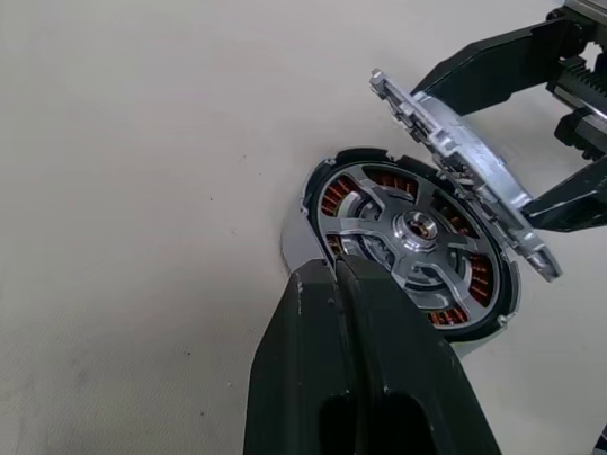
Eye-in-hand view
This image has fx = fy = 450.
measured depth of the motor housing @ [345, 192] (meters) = 0.16
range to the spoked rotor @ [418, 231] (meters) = 0.16
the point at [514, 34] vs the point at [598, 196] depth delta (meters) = 0.04
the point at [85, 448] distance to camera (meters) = 0.11
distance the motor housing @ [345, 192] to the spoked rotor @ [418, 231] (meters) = 0.03
